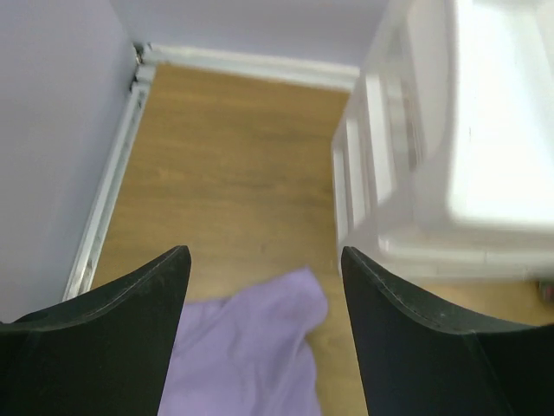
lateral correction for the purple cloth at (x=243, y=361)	left
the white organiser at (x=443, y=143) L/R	right
